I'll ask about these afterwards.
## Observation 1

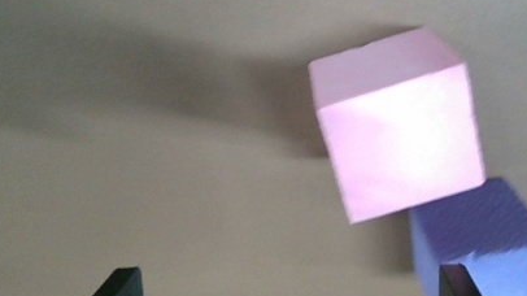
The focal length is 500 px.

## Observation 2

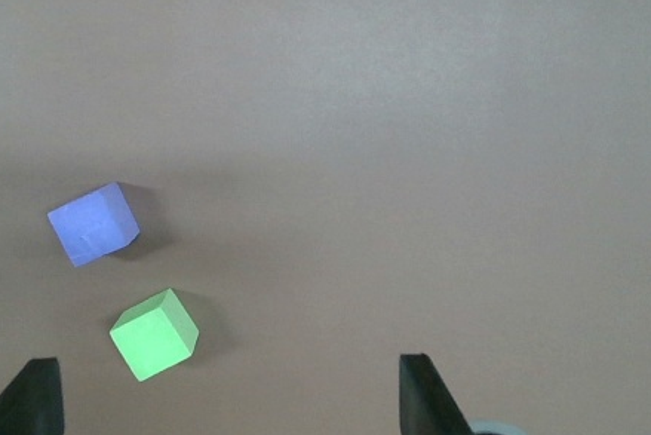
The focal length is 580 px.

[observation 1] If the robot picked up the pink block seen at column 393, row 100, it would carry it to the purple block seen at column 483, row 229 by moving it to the right in the frame.
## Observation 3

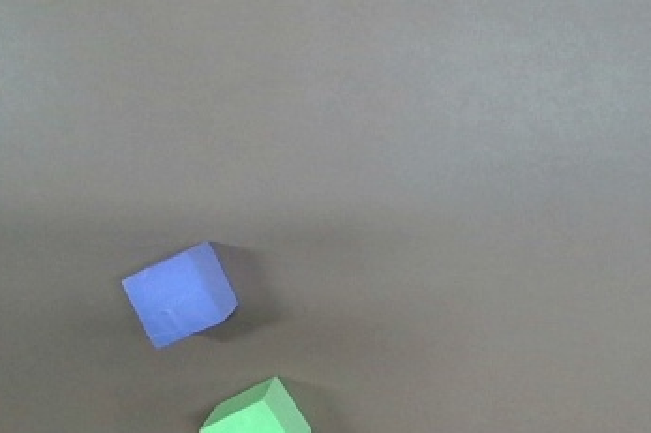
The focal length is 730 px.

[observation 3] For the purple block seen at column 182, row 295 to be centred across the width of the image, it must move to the right.
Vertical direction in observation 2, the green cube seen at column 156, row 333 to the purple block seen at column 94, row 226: up.
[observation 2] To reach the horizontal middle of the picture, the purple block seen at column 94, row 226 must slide right.
